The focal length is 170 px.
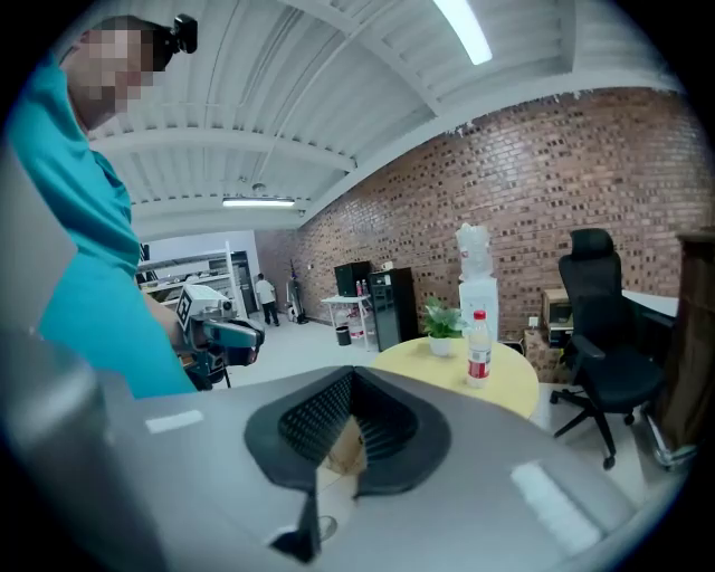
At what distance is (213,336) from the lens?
19.8cm
